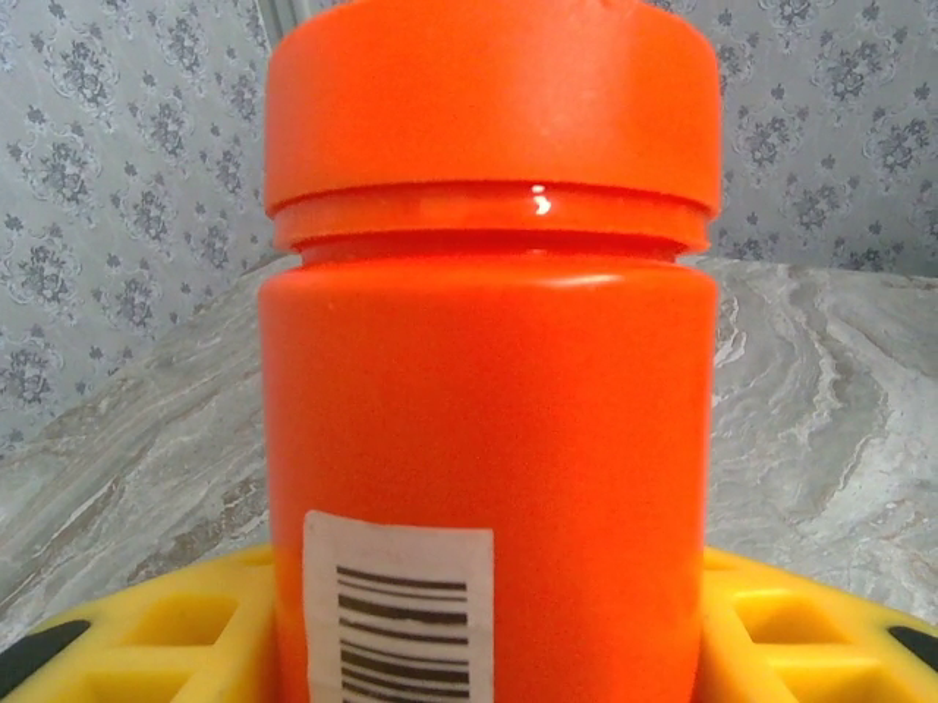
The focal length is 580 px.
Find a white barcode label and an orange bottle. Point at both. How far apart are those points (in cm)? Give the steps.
White barcode label: at (399, 599), depth ≈ 5.0 cm
Orange bottle: at (493, 169), depth ≈ 4.4 cm
Gap across the image ≈ 3.6 cm
Depth gap = 5.0 - 4.4 = 0.6 cm
Total distance = √(gap across the image² + depth gap²) = √(3.6² + 0.6²) = 3.6 cm
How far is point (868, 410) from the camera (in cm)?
40.4
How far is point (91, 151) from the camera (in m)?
0.50
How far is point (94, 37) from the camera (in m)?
0.49
